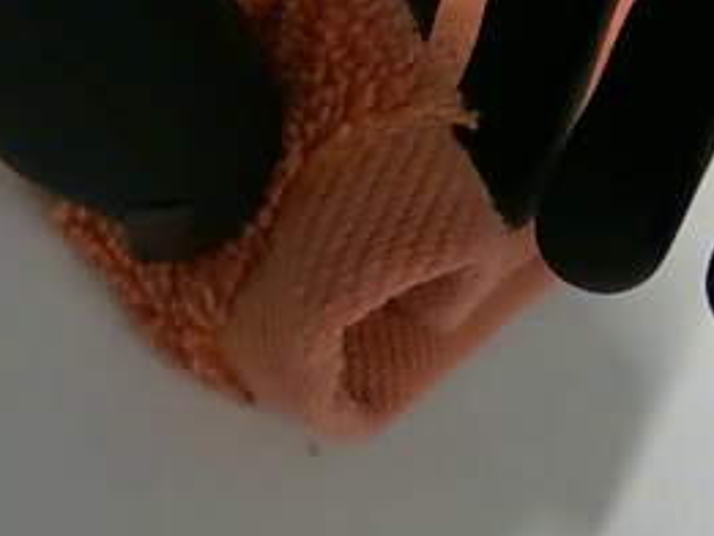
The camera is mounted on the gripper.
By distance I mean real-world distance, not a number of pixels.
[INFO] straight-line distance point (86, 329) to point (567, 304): 7.8 cm
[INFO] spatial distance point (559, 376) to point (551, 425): 1.0 cm
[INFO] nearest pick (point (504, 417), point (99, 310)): point (99, 310)
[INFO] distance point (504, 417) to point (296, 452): 3.4 cm
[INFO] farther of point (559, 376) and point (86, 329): point (559, 376)
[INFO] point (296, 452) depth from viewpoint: 12.8 cm
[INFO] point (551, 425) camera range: 15.2 cm
